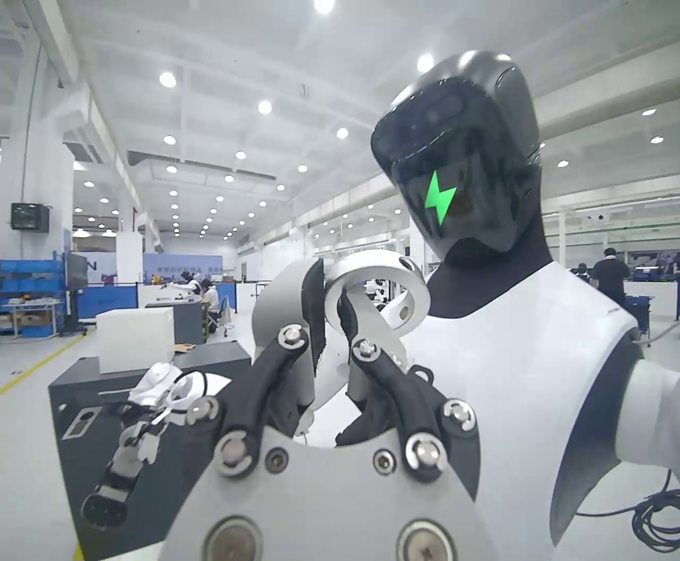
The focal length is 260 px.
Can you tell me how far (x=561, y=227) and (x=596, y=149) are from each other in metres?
2.05

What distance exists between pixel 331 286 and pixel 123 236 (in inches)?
323.41

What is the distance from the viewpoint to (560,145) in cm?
498.1

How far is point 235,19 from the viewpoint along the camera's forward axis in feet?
11.27

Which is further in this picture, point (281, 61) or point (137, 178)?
point (137, 178)

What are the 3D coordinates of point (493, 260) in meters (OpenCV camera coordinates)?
(0.201, -0.029, 0.309)

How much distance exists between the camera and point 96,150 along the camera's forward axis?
5115 mm

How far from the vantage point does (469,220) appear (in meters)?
0.29

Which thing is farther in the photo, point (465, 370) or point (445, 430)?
point (465, 370)

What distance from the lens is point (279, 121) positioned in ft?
17.98

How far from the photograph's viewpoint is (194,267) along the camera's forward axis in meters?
6.85

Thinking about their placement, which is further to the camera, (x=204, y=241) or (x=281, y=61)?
(x=204, y=241)

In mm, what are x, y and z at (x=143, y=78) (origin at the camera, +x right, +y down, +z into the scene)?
(-3420, -3723, 4272)

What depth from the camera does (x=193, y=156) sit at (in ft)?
21.29

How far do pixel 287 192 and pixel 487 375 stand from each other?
27.865 ft

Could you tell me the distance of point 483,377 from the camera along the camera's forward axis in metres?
0.23

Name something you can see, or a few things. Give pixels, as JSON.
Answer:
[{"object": "metal ring", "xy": [386, 264]}]

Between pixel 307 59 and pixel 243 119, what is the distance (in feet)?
6.54
